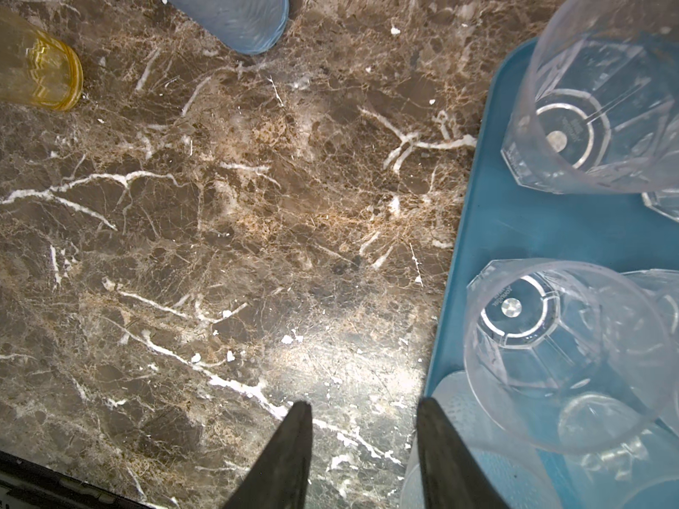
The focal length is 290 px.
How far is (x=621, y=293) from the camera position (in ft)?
0.380

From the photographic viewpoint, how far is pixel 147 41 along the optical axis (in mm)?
273

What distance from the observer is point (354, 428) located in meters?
0.258

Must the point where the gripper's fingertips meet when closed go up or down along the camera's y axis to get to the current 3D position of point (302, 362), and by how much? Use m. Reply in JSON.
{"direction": "down", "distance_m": 0.041}

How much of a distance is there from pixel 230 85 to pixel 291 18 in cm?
7.3

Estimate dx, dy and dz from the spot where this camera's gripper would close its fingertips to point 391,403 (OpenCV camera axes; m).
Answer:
(0.037, 0.071, 0.151)

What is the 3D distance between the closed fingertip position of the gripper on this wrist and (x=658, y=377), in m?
0.129

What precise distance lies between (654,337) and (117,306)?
1.378 ft

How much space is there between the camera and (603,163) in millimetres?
174

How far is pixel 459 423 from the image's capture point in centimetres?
14.9

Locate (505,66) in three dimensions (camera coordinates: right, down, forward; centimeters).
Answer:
(11.3, -11.9, 18.4)

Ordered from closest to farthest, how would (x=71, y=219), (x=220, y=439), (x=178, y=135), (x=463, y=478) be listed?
(x=463, y=478), (x=178, y=135), (x=220, y=439), (x=71, y=219)

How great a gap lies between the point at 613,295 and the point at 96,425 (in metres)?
0.487

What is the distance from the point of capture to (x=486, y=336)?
205 millimetres

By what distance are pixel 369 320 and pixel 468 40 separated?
0.697 ft

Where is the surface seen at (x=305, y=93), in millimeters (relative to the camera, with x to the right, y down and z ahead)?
(-27, -123, 237)

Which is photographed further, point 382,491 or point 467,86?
point 382,491

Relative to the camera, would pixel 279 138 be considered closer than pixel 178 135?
Yes

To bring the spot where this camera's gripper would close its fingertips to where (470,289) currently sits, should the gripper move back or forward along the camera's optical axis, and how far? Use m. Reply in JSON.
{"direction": "forward", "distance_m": 0.113}

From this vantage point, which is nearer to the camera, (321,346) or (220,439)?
(321,346)

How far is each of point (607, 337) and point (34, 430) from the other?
1.912 ft

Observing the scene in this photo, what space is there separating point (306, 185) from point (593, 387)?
0.227 meters

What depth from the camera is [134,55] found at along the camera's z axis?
0.278 m

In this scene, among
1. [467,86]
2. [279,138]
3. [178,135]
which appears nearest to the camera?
[467,86]

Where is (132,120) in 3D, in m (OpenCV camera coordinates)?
(-0.194, -0.118, 0.287)

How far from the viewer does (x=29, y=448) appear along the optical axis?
384 mm

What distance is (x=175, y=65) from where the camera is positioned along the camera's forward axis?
268mm
